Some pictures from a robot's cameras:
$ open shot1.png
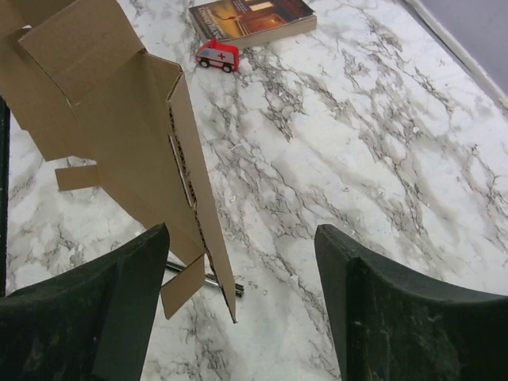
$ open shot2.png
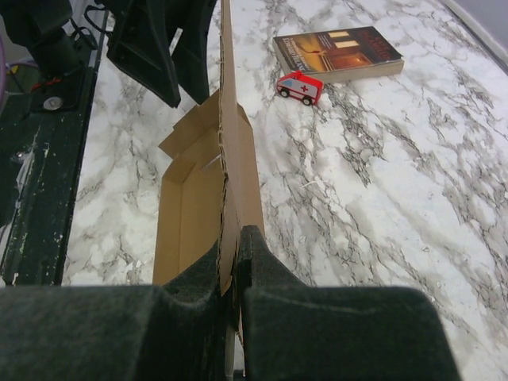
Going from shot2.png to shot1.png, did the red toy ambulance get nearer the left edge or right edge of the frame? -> left edge
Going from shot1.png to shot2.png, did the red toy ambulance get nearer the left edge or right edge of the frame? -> right edge
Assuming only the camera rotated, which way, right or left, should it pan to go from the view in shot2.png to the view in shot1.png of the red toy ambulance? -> right
